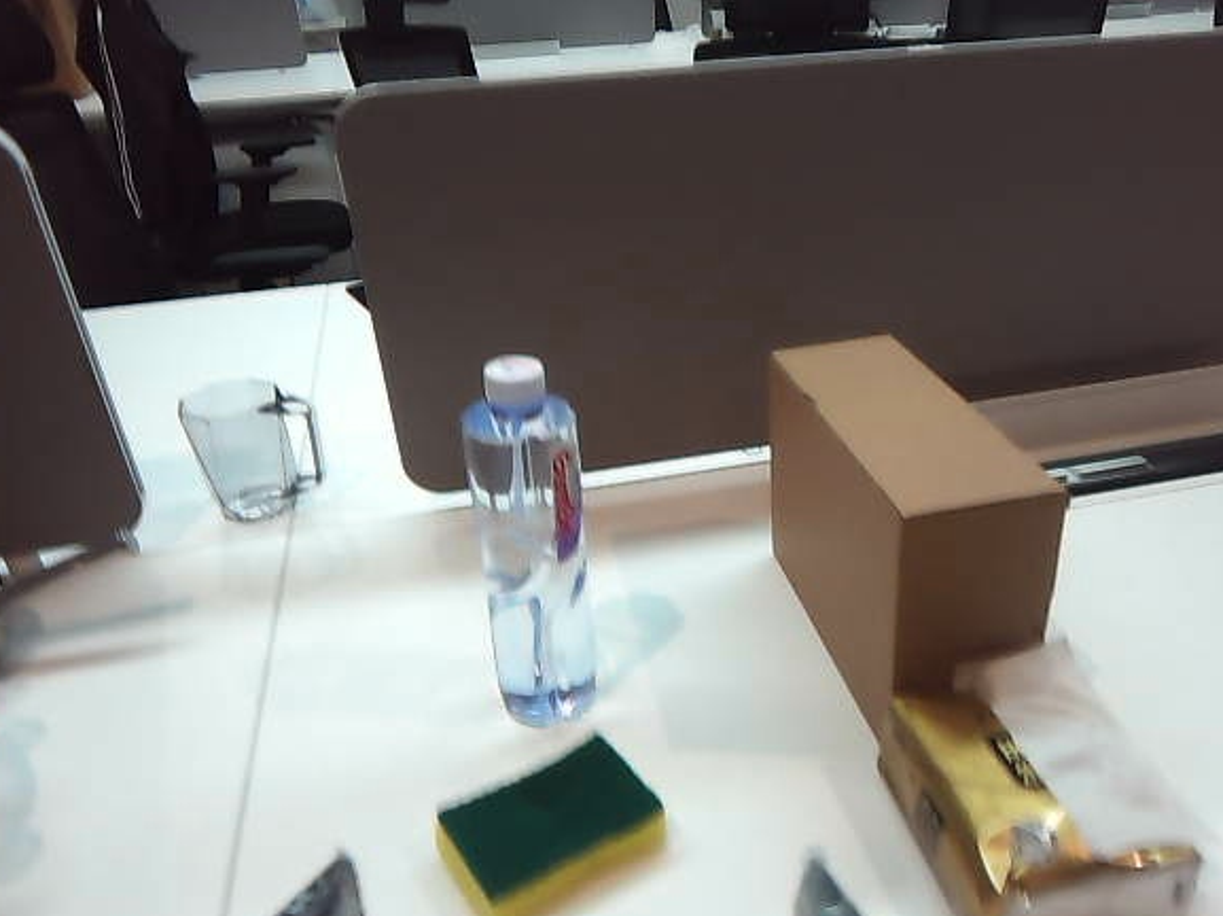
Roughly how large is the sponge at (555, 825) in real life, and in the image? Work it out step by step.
Real span ≈ 10.9 cm
Edge pixels: (456, 881), (641, 778)
Apparent span = √((641 − 456)² + (881 − 778)²) = 212 px
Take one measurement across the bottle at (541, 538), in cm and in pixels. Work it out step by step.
Real span ≈ 5.8 cm
Edge pixels: (483, 547), (583, 533)
Apparent span = √((583 − 483)² + (547 − 533)²) = 101 px
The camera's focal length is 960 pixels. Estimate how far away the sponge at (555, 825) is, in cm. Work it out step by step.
Distance = focal length × real span ÷ apparent span = 960 × 10.9 ÷ 212 = 49.4 cm
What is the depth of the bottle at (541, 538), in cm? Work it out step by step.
Distance = focal length × real span ÷ apparent span = 960 × 5.8 ÷ 101 = 55.1 cm
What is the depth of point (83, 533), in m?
0.768
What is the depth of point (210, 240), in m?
2.838
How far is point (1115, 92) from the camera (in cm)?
78.6
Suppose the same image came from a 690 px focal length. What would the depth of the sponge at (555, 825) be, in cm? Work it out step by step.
Distance = focal length × real span ÷ apparent span = 690 × 10.9 ÷ 212 = 35.5 cm
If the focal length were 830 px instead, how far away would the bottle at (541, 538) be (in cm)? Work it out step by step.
Distance = focal length × real span ÷ apparent span = 830 × 5.8 ÷ 101 = 47.7 cm
